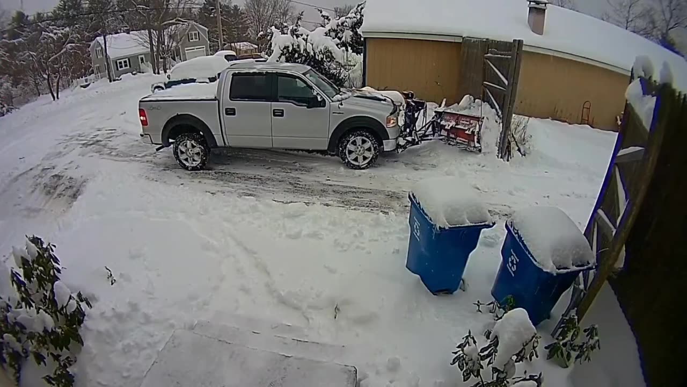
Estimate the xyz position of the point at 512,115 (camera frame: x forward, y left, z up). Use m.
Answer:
(4.70, -1.99, 0.91)

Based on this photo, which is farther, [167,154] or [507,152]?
[167,154]

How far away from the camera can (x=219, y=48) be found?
835 centimetres

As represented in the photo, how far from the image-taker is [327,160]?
5.12 meters

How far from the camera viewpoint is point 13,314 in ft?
7.47

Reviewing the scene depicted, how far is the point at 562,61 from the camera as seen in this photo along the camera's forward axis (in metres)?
2.96

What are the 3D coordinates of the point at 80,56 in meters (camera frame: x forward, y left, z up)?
(2.57, 1.70, 0.88)

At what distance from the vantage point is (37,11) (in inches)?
79.4

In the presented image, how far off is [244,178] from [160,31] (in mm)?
1755

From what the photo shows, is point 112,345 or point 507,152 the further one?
point 507,152

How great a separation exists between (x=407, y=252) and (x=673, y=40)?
6.84 ft

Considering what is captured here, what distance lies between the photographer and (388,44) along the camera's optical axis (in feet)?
24.7

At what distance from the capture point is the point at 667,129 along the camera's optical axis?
1430mm

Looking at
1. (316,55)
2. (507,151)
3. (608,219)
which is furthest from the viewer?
(316,55)

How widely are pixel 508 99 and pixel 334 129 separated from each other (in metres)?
2.16

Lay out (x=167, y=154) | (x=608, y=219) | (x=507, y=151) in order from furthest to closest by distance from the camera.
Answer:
(x=167, y=154), (x=507, y=151), (x=608, y=219)

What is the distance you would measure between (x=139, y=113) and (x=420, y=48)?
4.94 metres

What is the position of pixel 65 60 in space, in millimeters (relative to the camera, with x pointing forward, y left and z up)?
(2363, 1649, 787)

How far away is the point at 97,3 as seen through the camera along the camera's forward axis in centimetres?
257

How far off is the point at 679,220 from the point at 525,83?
362cm

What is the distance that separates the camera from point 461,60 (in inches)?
274

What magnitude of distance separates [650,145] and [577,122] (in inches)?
53.8

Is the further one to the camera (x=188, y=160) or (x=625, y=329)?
(x=188, y=160)
